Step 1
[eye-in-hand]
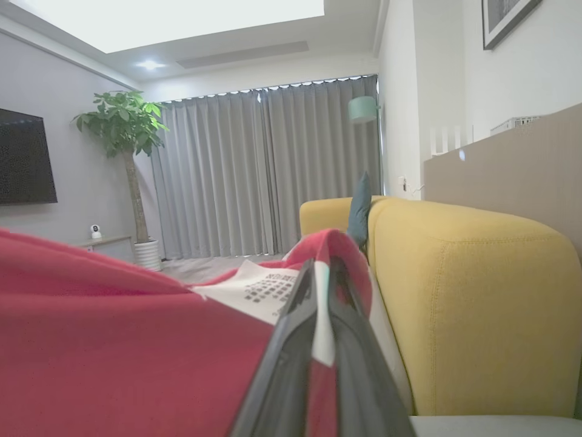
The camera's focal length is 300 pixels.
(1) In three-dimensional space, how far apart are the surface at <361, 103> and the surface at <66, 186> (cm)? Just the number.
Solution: 297
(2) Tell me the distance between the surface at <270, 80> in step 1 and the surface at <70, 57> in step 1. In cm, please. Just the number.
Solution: 203
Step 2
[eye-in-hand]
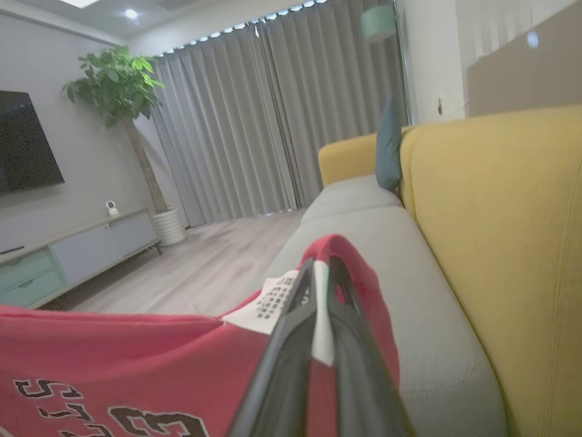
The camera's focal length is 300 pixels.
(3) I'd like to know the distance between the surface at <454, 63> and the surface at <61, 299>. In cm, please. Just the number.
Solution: 319
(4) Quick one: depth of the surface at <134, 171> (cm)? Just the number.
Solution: 348
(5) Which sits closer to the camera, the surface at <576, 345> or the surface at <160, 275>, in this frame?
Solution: surface at <576, 345>
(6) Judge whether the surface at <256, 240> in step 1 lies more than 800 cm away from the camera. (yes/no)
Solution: no
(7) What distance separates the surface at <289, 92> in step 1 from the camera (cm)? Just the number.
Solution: 388
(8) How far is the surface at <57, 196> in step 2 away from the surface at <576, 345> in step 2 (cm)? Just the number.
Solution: 328
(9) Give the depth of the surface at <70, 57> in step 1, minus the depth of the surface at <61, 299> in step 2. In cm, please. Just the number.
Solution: 63
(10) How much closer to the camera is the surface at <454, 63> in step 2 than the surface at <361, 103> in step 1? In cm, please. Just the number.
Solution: 167
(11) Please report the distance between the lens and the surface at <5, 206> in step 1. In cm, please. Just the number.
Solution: 235
